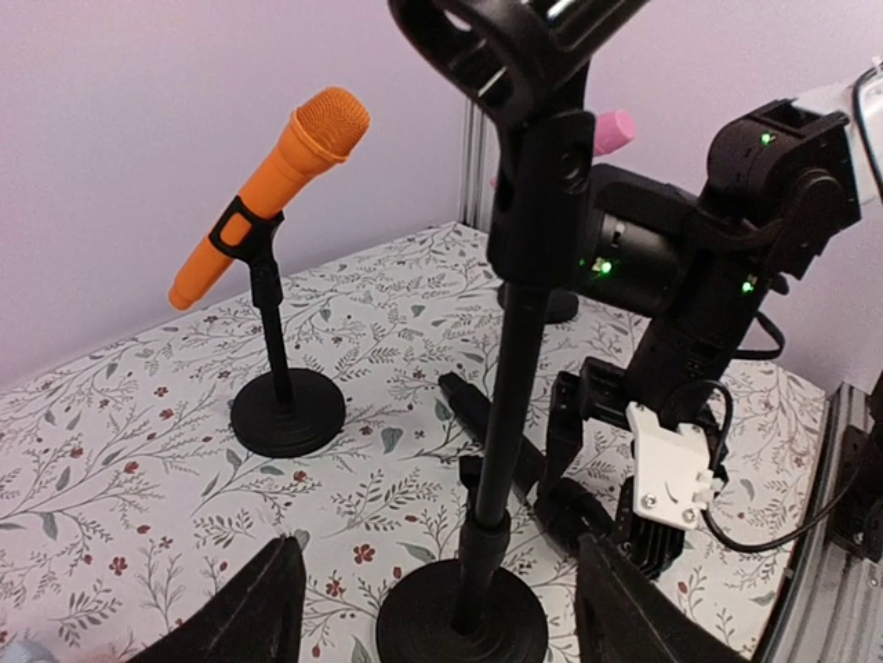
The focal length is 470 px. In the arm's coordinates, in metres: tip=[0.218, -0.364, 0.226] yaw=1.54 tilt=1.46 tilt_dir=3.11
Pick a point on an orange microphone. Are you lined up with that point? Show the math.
Orange microphone: at (329, 125)
Spot straight below the gripper: below the picture
Offset right in the picture ≈ -0.072 m
Offset up in the picture ≈ 0.240 m
Picture right, in the arm's axes = (cos(yaw), sin(yaw)) = (cos(1.54), sin(1.54)) = (0.031, 1.000)
Picture up, in the arm's axes = (-sin(yaw), cos(yaw)) = (-1.000, 0.031)
Move = offset right × picture right + offset up × picture up = -0.072 × (0.031, 1.000) + 0.240 × (-1.000, 0.031) = (-0.242, -0.065) m
Goal = tip + move = (0.218, -0.364) + (-0.242, -0.065) = (-0.024, -0.429) m
Length of the move = √((-0.242)² + (-0.065)²) = 0.251 m
Lined up (within 0.02 m)? 0.251 ≥ 0.02, so no
